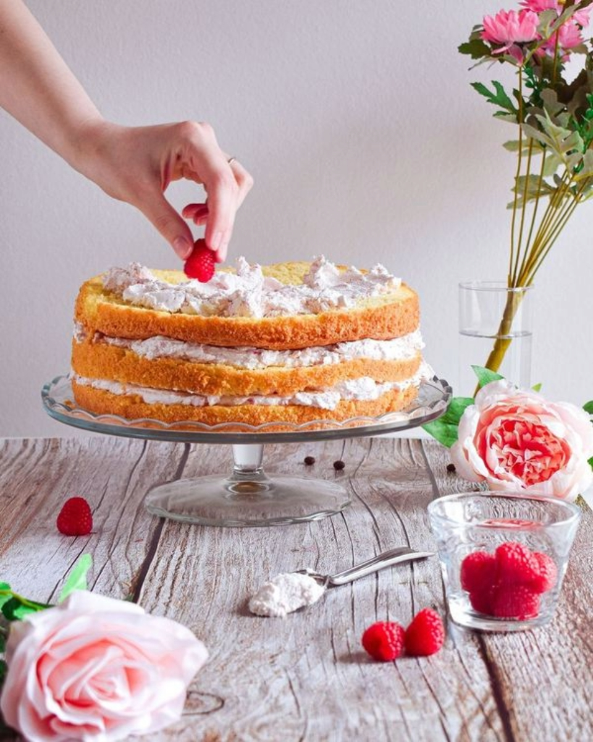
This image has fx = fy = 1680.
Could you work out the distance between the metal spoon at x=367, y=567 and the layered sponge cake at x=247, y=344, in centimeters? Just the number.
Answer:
17
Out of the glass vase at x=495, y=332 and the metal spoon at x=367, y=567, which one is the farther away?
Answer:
glass vase
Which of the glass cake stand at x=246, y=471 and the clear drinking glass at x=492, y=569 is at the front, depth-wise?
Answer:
clear drinking glass
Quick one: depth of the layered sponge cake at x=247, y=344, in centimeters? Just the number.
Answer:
105
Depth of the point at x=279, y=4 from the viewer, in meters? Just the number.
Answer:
1.46
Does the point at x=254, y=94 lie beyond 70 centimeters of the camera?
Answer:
yes
